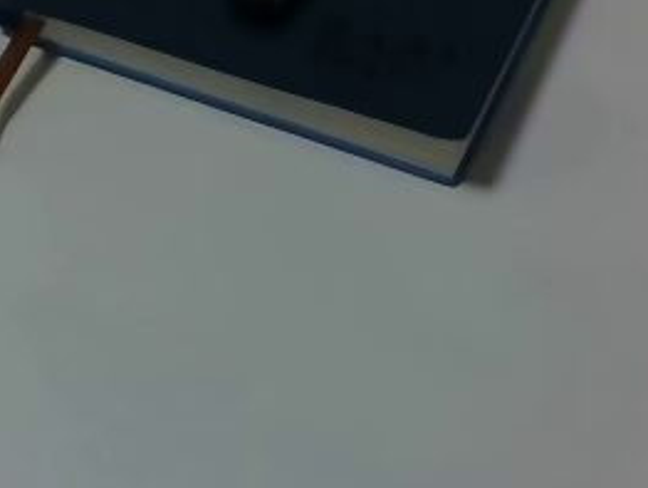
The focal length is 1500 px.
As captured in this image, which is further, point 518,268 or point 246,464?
point 518,268

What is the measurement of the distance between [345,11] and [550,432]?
0.136 metres

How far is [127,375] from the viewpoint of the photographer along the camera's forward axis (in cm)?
38.7

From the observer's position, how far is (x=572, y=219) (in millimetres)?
414

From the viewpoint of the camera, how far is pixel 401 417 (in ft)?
1.249

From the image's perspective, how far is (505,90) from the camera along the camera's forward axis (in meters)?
0.431

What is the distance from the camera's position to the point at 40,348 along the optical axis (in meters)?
0.391

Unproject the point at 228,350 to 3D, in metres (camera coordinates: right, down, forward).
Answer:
(-0.025, 0.028, 0.391)

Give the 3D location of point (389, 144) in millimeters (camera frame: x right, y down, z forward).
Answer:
(18, -27, 416)

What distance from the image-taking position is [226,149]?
1.404 feet

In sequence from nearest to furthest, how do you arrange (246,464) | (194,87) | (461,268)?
(246,464) → (461,268) → (194,87)

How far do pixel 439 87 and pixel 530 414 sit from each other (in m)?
0.096

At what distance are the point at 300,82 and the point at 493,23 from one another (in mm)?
58

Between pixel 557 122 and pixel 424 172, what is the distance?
43 millimetres

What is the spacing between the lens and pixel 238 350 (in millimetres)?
391

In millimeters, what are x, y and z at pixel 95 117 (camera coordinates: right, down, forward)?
(-66, -37, 435)

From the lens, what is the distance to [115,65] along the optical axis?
17.38 inches

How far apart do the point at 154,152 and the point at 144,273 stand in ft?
0.135

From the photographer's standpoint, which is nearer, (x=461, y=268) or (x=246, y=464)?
(x=246, y=464)

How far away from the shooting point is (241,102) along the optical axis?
43.0 centimetres

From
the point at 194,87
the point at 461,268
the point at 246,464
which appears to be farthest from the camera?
the point at 194,87

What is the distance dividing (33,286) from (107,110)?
0.205 ft

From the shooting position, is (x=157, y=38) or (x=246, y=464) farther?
(x=157, y=38)
